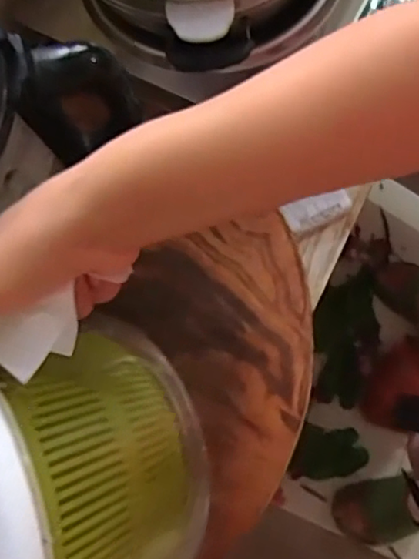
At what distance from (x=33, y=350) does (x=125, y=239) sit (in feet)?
0.25

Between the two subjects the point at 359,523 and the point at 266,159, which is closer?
the point at 266,159

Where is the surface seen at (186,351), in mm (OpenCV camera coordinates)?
(-18, 59, 534)

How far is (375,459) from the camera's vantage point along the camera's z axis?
3.937 feet

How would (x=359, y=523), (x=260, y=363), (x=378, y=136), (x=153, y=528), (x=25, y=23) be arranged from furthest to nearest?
(x=359, y=523) → (x=25, y=23) → (x=260, y=363) → (x=153, y=528) → (x=378, y=136)

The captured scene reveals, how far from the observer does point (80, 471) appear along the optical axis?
1.141ft

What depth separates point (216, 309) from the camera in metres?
0.54

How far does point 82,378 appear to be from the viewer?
40.4cm

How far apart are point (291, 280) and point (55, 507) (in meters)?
0.28

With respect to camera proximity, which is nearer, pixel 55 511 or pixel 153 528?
pixel 55 511

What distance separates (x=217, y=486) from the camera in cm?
51.8

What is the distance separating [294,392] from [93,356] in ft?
0.60

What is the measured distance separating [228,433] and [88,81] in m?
0.31

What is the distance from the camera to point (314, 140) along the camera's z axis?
27.2 centimetres

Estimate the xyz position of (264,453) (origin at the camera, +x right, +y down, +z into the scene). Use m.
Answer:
(0.047, 0.140, 0.519)

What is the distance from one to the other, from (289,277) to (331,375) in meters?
0.78

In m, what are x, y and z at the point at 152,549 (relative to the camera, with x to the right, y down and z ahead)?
(-0.031, 0.155, 0.389)

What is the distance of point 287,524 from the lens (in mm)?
1027

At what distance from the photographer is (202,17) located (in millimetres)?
493

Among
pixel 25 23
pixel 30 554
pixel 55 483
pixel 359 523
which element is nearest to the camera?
pixel 30 554

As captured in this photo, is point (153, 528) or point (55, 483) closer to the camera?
point (55, 483)

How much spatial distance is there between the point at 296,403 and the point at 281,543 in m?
0.51

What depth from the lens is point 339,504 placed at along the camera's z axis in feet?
3.84
